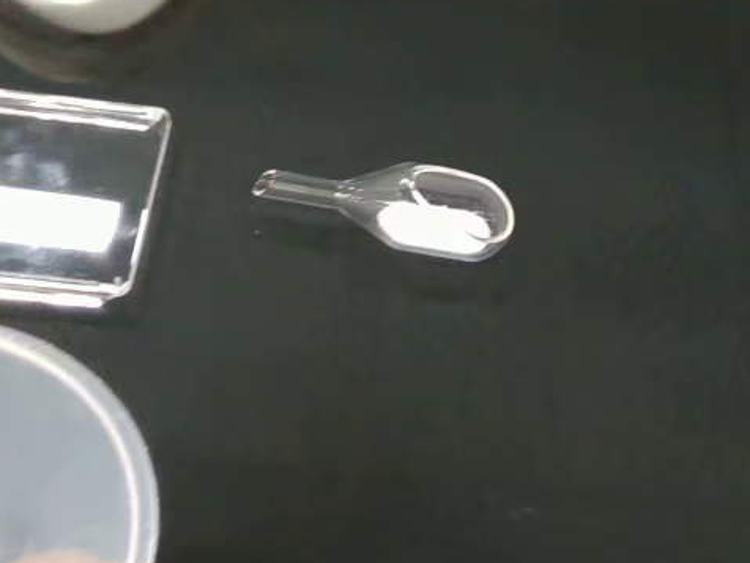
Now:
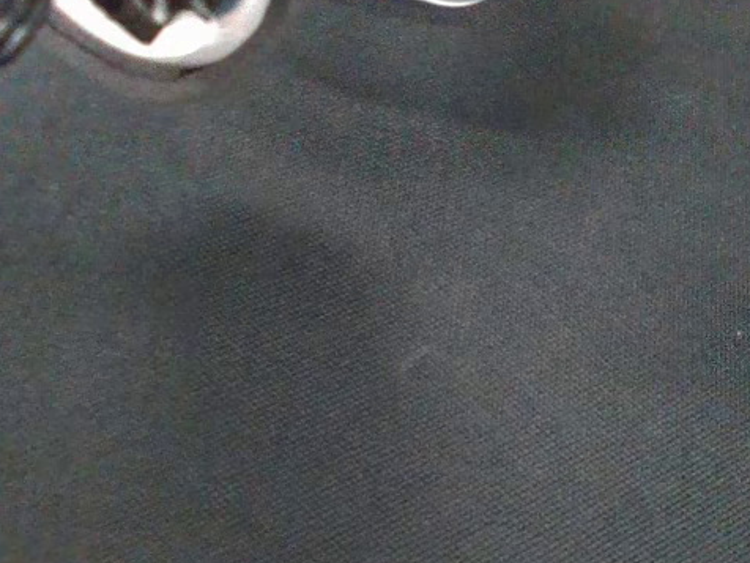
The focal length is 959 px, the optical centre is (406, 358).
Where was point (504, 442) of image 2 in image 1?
[513, 425]
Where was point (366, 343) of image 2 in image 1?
[458, 393]
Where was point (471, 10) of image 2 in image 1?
[481, 262]
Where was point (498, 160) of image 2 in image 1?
[501, 319]
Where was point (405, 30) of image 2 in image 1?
[460, 270]
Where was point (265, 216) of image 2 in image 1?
[415, 350]
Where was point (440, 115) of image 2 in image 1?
[477, 304]
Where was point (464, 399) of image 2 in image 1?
[496, 411]
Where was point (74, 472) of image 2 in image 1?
[364, 443]
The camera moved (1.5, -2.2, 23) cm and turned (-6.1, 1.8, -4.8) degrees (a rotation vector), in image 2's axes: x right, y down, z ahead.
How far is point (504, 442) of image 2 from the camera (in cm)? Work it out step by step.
Match in image 1: (513, 425)
Lens distortion: small
Corrected for the turn = (513, 425) rotated by (6.1, -1.8, 4.8) degrees = (481, 330)
Disparity in y = 330 - 442 = -112 px
Pixels from centre = 330 - 358 = -28 px
Depth = (focal length × move down - pixels from centre × move ahead) / disparity = (959 × (-2.2) - (-28) × 23) / (-112) = (-2109.8 - (-644)) / (-112) = -1465.8 / (-112) = 13.1 cm
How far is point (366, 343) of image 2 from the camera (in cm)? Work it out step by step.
Match in image 1: (458, 393)
Lens distortion: small
Corrected for the turn = (458, 393) rotated by (6.1, -1.8, 4.8) degrees = (429, 294)
Disparity in x = 429 - 366 = 63 px
Pixels from centre = 429 - 406 = 23 px
Depth = (focal length × move right - pixels from centre × move ahead) / disparity = (959 × 1.5 - 23 × 23) / 63 = (1438.5 - 529) / 63 = 909.5 / 63 = 14.4 cm
